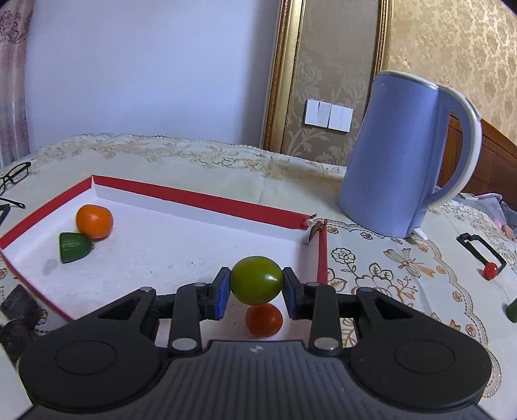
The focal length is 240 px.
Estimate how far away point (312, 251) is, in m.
0.234
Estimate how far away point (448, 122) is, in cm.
23.0
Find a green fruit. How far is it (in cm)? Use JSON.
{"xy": [256, 279], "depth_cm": 12.7}
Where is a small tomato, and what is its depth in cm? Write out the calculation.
Pixel: (264, 320)
Edge pixels: (245, 323), (283, 317)
Size in pixels = √((283 - 245)² + (323 - 317)²) = 38 px
Physical size ≈ 2.7 cm
Depth = focal length × physical size / size in pixels = 240 × 2.7 / 38 = 17.1 cm
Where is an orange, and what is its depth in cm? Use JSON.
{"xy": [94, 221], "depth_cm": 20.1}
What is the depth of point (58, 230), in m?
0.222
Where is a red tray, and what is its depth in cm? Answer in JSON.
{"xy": [207, 204], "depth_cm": 27.0}
